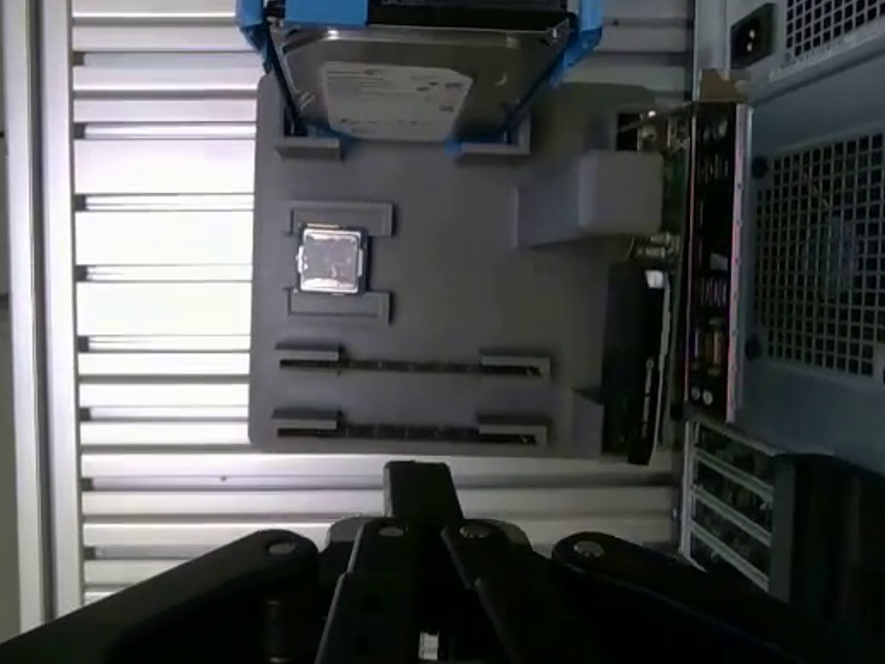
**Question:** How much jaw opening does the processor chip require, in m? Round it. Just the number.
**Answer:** 0.03

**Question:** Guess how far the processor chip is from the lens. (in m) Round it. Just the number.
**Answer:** 0.36

